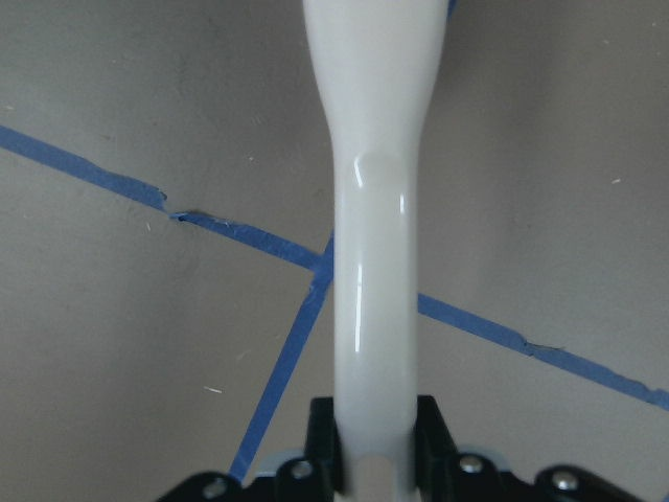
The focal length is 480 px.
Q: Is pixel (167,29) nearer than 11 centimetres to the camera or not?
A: No
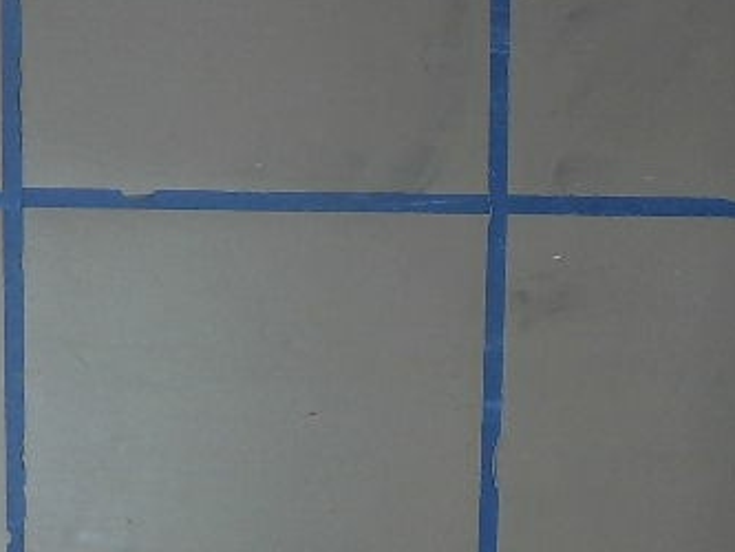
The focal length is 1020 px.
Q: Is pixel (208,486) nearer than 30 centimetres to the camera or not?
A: No
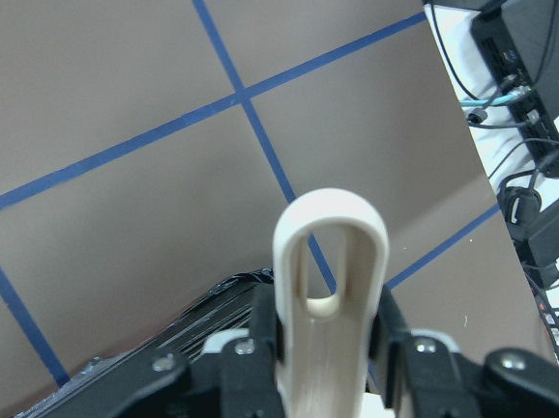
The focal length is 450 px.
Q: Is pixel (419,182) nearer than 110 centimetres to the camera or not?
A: Yes
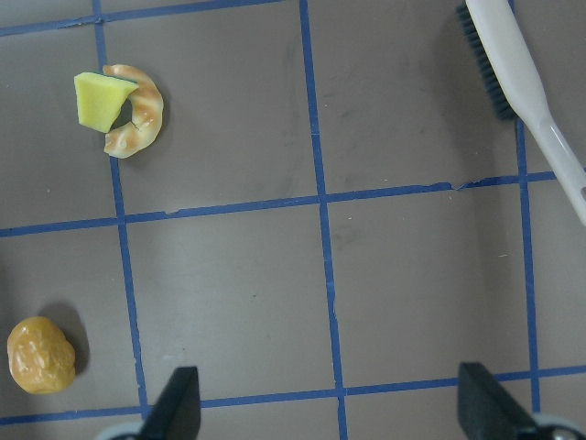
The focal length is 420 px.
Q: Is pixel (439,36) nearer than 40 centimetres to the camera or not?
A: No
